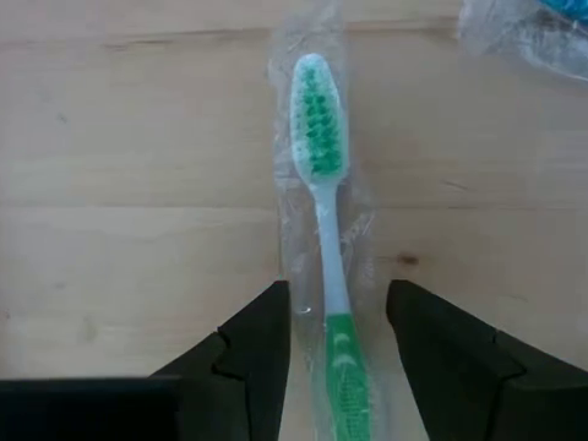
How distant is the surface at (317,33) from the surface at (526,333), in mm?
85 millimetres.
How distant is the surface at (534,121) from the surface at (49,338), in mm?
133 millimetres.
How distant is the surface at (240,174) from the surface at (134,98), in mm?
32 millimetres.
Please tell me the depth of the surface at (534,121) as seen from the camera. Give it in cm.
8.4 centimetres.
